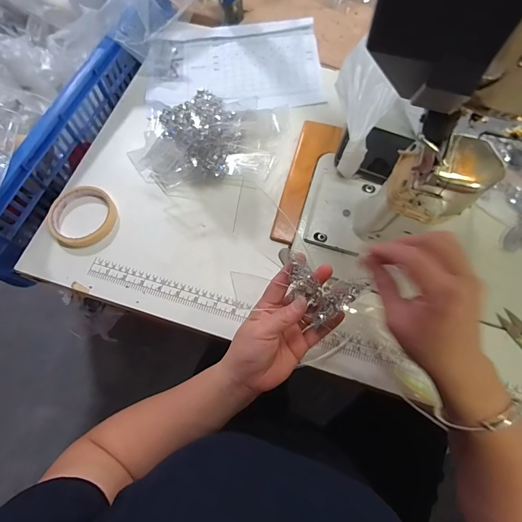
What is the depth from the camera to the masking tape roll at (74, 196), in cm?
48.3
